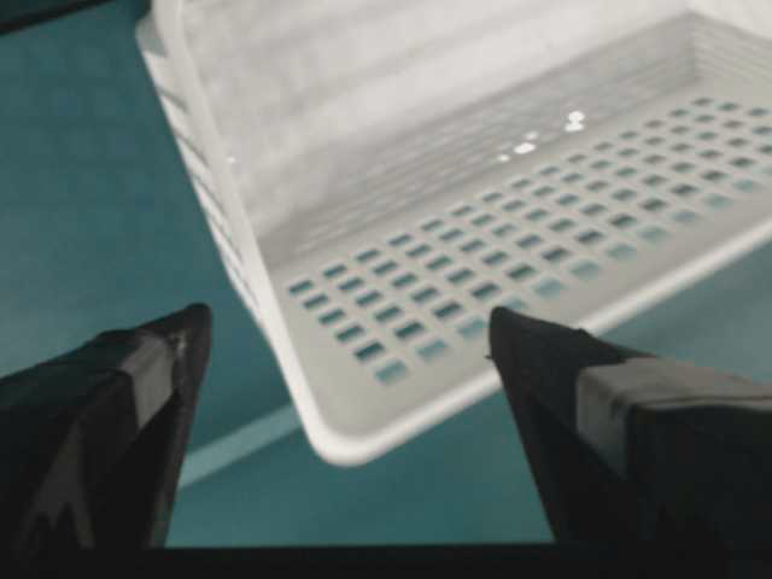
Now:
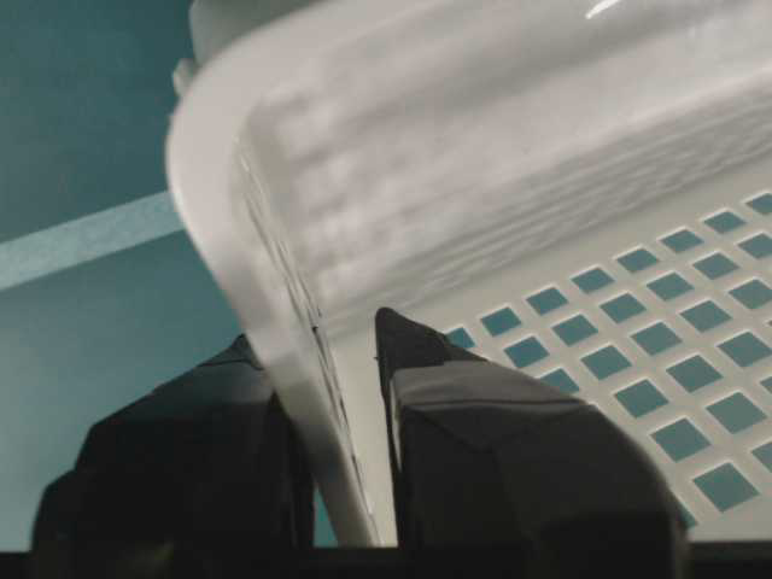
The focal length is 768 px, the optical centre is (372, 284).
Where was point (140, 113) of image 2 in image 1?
[237, 381]
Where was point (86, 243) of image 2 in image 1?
[205, 460]
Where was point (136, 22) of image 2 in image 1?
[236, 332]
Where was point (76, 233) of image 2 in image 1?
[200, 455]
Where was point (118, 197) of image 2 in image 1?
[224, 430]
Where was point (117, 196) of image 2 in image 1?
[224, 429]
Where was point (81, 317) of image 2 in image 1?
[200, 507]
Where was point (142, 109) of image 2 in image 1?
[239, 378]
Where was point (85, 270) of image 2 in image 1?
[203, 477]
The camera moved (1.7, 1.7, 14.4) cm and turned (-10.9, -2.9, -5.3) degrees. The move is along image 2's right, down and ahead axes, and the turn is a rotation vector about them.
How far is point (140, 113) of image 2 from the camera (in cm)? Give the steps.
Same point in image 1: (237, 381)
Lens distortion: small
With the camera's turn undone = (237, 381) rotated by (10.9, 2.9, 5.3) degrees = (276, 223)
Parallax in x = 276 − 140 = 136 px
Pixels from centre = 276 − 372 = -96 px
Depth = (focal length × move right − pixels from centre × move ahead) ÷ parallax = (768 × 1.7 − (-96) × 14.4) ÷ 136 = (1305.6 − (-1382.4)) ÷ 136 = 2688 ÷ 136 = 19.8 cm
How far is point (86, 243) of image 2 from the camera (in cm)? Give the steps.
Same point in image 1: (205, 460)
Lens distortion: small
With the camera's turn undone = (205, 460) rotated by (10.9, 2.9, 5.3) degrees = (240, 296)
Parallax in x = 240 − 86 = 154 px
Pixels from centre = 240 − 372 = -132 px
Depth = (focal length × move right − pixels from centre × move ahead) ÷ parallax = (768 × 1.7 − (-132) × 14.4) ÷ 154 = (1305.6 − (-1900.8)) ÷ 154 = 3206.4 ÷ 154 = 20.8 cm
